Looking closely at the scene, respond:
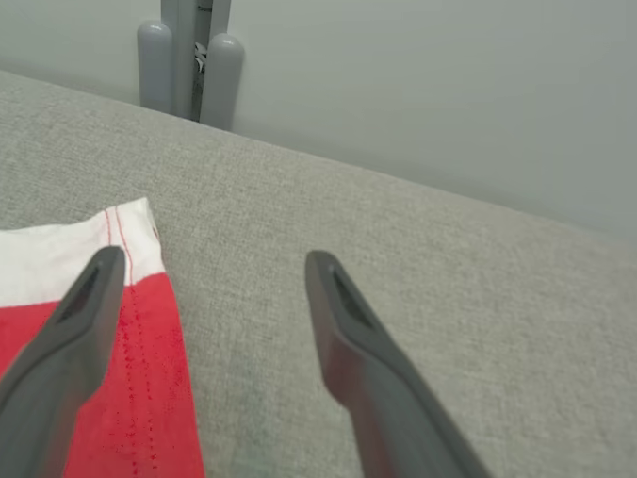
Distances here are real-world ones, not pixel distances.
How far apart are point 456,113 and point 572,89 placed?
0.101m

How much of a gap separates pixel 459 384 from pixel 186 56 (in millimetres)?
444

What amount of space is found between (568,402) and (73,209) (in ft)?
0.661

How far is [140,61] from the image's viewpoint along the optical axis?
47.4 cm

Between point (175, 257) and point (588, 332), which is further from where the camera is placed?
point (588, 332)

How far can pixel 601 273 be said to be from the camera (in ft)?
0.796

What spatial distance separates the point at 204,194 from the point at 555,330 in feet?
0.509

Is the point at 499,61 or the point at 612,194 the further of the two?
the point at 612,194

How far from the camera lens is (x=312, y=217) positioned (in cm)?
20.9

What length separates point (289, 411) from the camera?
15.1 centimetres

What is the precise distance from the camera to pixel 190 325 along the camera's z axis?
158 mm

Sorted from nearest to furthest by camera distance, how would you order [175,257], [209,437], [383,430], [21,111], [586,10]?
[383,430], [209,437], [175,257], [21,111], [586,10]

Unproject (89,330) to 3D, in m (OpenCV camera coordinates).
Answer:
(-0.039, 0.016, 0.073)

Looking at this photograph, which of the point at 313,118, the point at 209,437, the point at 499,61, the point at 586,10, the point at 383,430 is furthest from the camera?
the point at 313,118

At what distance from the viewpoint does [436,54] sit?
469 mm

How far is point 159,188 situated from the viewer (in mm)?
194

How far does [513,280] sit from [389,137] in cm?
35.7

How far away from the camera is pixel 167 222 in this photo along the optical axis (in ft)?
0.600

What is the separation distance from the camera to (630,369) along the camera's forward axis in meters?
0.209

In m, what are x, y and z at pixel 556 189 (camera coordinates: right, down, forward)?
(0.263, -0.056, 0.584)

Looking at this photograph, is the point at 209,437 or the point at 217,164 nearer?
the point at 209,437

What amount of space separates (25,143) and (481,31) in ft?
1.329

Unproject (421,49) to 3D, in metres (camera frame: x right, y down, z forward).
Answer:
(0.095, -0.180, 0.465)
